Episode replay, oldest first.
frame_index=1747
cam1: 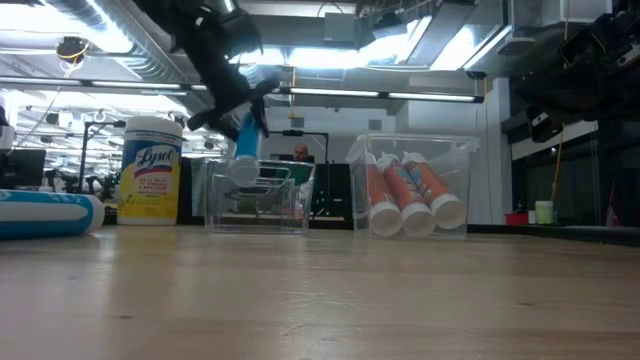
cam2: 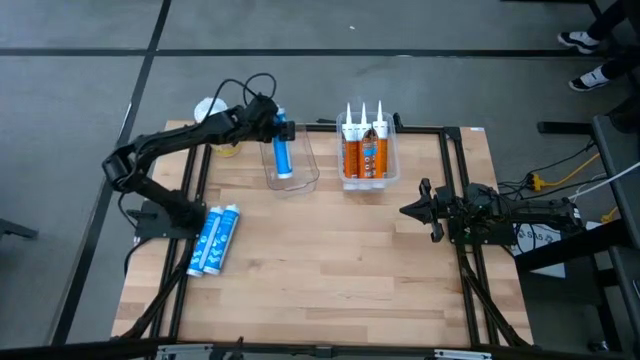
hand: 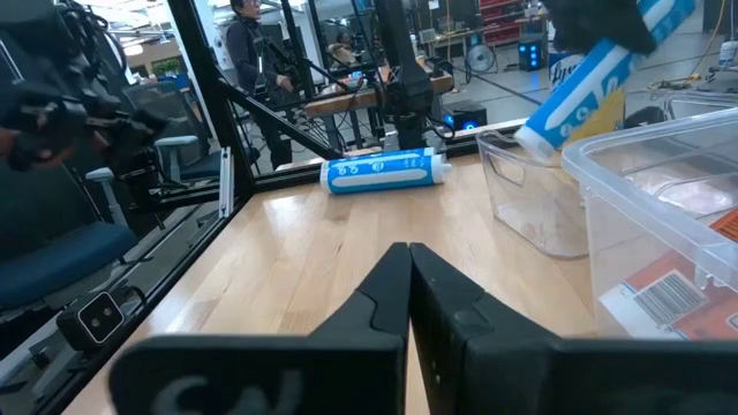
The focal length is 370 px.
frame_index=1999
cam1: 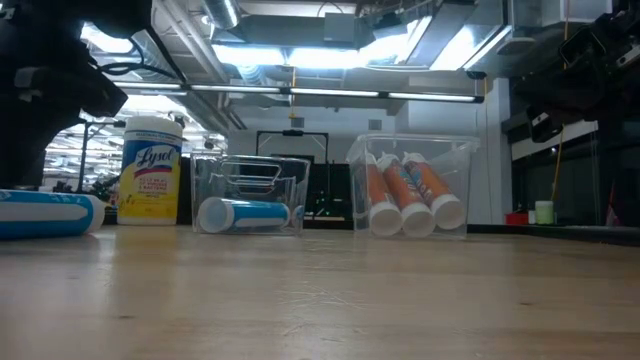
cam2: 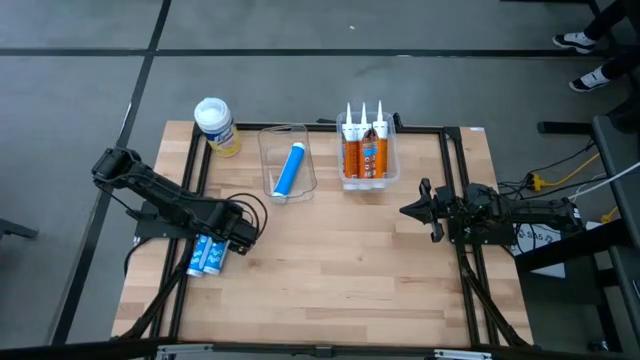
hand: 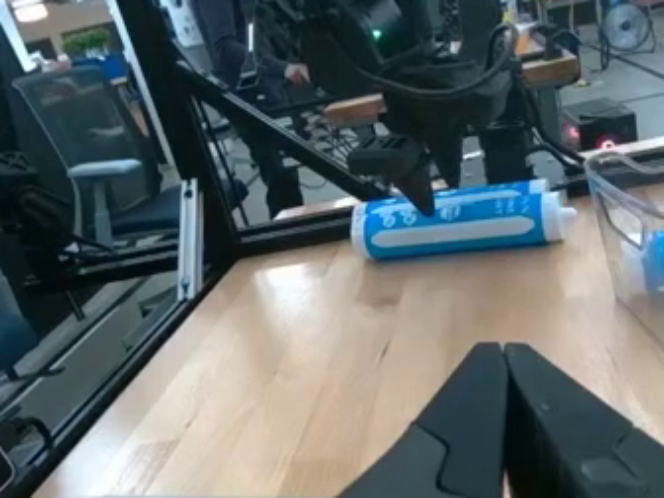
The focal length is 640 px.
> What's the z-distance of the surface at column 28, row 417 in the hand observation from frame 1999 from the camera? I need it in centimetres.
50.6 cm.
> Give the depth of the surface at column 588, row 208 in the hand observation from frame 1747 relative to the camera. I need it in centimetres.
Looks like 24.5 cm.
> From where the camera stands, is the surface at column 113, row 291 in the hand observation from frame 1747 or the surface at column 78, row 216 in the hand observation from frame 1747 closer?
The surface at column 113, row 291 in the hand observation from frame 1747.
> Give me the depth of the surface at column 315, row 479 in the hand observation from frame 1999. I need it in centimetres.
Depth: 38.0 cm.
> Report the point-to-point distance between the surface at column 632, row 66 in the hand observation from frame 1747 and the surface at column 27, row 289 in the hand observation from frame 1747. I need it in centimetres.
About 189.8 cm, straight-line.
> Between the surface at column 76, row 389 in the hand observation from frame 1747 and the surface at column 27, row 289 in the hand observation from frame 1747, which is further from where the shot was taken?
The surface at column 27, row 289 in the hand observation from frame 1747 is farther.
